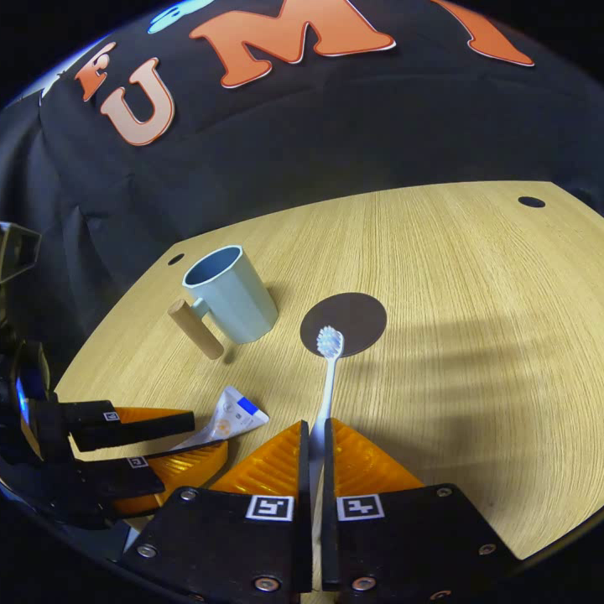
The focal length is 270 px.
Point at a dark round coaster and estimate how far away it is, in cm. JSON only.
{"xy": [348, 311], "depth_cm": 26.2}
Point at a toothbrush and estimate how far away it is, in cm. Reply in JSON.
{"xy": [330, 338], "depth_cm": 17.6}
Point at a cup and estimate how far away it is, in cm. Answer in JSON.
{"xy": [221, 282], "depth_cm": 22.9}
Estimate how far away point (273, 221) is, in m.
0.547
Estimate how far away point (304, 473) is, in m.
0.089
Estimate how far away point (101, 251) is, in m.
0.676
